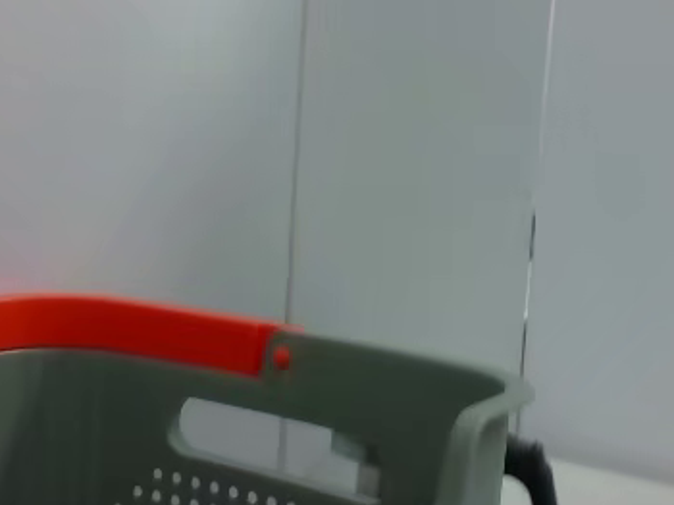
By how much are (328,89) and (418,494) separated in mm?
321

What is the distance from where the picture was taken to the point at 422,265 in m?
0.84

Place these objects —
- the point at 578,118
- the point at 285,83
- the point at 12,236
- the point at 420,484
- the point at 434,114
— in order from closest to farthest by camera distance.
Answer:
the point at 420,484
the point at 12,236
the point at 285,83
the point at 434,114
the point at 578,118

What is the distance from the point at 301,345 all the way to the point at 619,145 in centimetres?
56.4

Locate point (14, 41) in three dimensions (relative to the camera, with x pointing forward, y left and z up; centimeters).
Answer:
(50.6, 14.0, 9.2)

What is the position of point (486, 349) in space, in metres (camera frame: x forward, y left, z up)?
(0.961, -0.121, -0.079)

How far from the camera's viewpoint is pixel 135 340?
520mm

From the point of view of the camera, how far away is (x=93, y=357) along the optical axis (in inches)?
20.72

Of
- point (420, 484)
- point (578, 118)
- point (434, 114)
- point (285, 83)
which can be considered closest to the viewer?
point (420, 484)

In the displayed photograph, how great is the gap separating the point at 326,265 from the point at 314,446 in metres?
0.11

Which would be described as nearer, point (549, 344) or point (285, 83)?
point (285, 83)

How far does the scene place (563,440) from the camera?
102.0cm

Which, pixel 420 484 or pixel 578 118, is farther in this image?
pixel 578 118

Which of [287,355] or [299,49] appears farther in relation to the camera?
[299,49]

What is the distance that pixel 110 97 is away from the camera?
0.55 meters

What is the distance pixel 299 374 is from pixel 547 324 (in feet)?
1.89

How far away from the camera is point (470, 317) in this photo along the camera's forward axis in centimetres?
92.7

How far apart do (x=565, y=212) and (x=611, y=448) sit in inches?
7.89

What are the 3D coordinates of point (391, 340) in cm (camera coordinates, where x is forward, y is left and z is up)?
(81.1, -3.8, -6.1)

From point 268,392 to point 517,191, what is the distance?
0.54 m

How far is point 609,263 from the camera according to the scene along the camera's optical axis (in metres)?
0.98

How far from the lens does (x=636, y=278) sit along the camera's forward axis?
0.97 metres

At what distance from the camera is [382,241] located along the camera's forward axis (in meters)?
0.78
